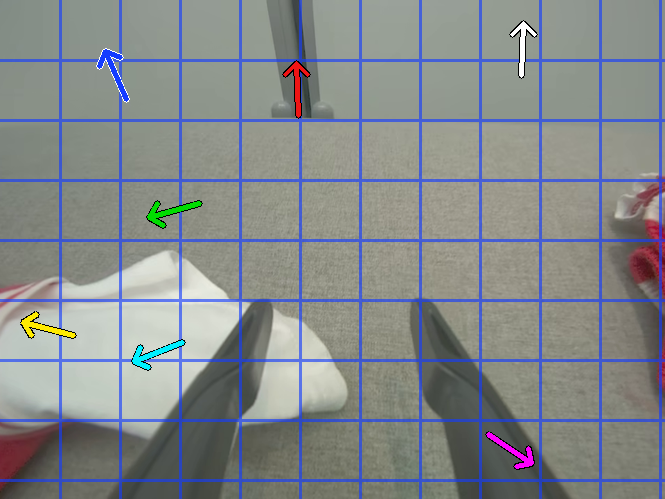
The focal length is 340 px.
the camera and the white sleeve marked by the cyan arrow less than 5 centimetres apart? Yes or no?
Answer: no
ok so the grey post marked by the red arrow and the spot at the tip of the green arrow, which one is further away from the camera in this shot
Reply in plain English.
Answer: Of the grey post marked by the red arrow and the spot at the tip of the green arrow, the camera is farther from the grey post marked by the red arrow.
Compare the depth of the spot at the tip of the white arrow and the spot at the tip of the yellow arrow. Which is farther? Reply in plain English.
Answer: When the spot at the tip of the white arrow and the spot at the tip of the yellow arrow are compared by camera distance, the farther is the spot at the tip of the white arrow.
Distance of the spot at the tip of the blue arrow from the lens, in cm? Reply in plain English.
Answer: The spot at the tip of the blue arrow has a depth from the camera of 61.3 centimetres.
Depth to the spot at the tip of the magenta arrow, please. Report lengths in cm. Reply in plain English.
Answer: The spot at the tip of the magenta arrow sits 5.6 centimetres from the camera.
